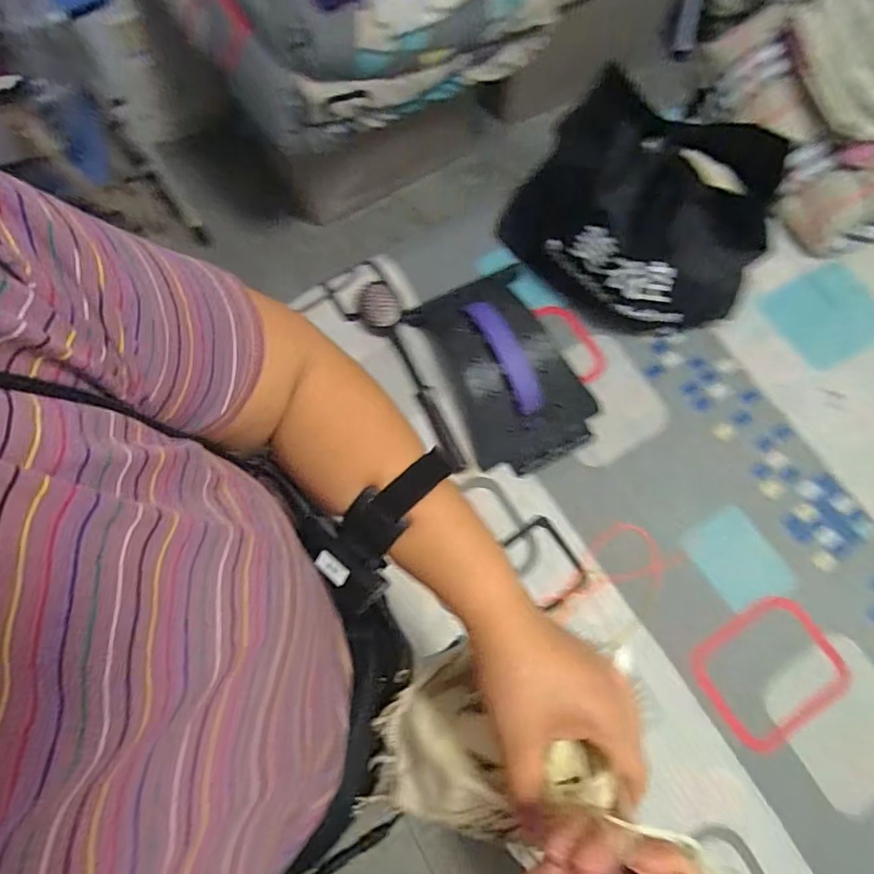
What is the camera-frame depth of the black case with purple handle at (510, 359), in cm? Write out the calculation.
Edges: (453, 289), (548, 464)
Real size parallel to the image plane ≈ 32.7 cm
Size in the image = sqrt((548 - 453)^2 + (464 - 289)^2) = 199 px
Focal length ≈ 530 px
Distance = focal length * real size / size in the image = 530 * 32.7 / 199 = 87.1 cm
